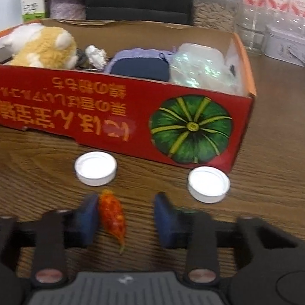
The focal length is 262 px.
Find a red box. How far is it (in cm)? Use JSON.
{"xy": [91, 109], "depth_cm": 19.8}
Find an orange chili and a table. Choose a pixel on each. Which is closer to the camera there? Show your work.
Orange chili: at (113, 214), depth ~ 15.1 cm
Table: at (301, 183), depth ~ 18.7 cm
Depths: 15.1 < 18.7
Answer: orange chili
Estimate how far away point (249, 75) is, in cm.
18.4
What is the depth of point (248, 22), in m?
0.490
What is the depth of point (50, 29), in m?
0.290
